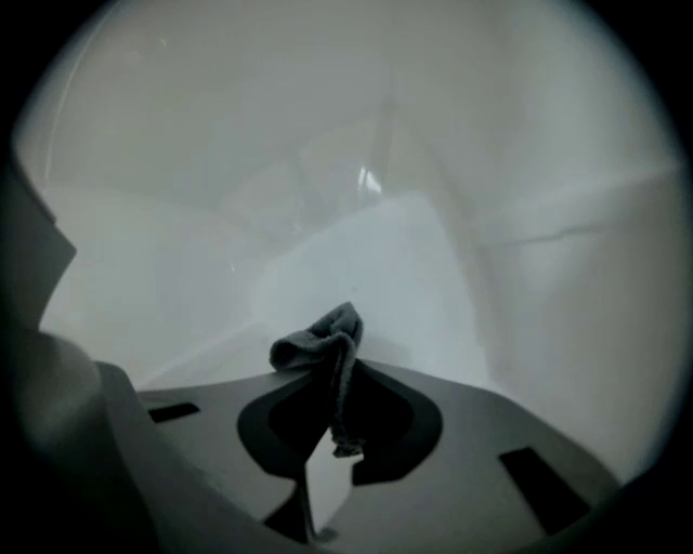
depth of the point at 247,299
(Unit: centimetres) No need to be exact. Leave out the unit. 14
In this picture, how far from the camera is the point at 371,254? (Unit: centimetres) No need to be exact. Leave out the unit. 13
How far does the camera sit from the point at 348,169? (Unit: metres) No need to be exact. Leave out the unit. 0.12
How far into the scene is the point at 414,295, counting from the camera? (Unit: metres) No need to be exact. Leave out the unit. 0.12
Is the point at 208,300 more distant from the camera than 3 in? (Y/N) Y
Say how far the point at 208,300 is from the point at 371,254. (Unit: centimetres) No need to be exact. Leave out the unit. 17
